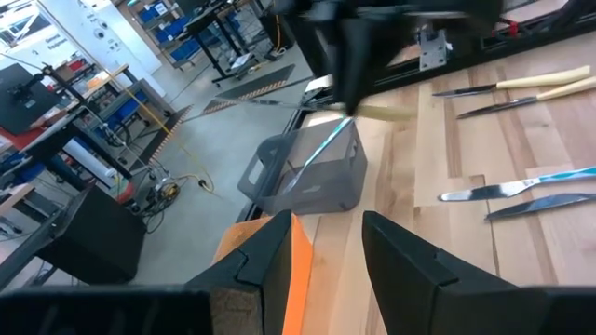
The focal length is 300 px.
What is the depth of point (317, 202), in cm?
47.0
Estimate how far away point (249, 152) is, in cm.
292.7
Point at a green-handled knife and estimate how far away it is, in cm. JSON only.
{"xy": [506, 190], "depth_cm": 35.9}
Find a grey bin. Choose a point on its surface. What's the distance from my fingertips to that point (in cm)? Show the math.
Where the fingertips would meet: pixel (328, 223), depth ≈ 11.0 cm
Grey bin: pixel (326, 192), depth ≈ 44.9 cm
Ahead = object depth - fingertip depth = 44.9 - 11.0 = 33.9 cm
Right of the fingertips ≈ 2.8 cm
Down from the fingertips ≈ 1.3 cm
Straight-line distance = sqrt(ahead^2 + right^2 + down^2) = sqrt(33.9^2 + 2.8^2 + 1.3^2) = 34.0 cm
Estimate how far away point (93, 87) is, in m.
3.584
